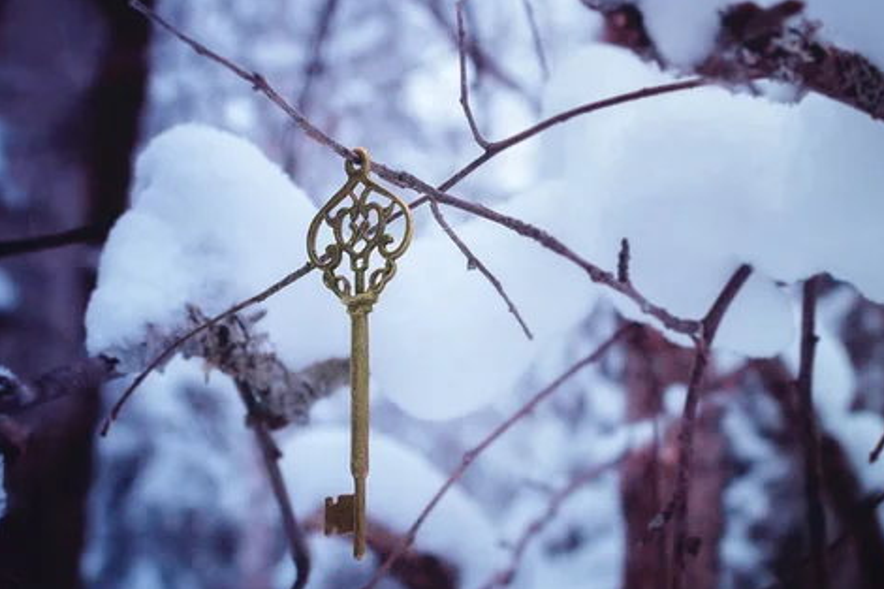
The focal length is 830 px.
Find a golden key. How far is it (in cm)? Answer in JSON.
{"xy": [358, 294], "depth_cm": 16.4}
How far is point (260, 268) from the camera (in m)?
0.192
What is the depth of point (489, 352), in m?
0.202
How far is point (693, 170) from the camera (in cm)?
18.6
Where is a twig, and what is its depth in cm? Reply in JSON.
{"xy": [471, 168], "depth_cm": 15.0}
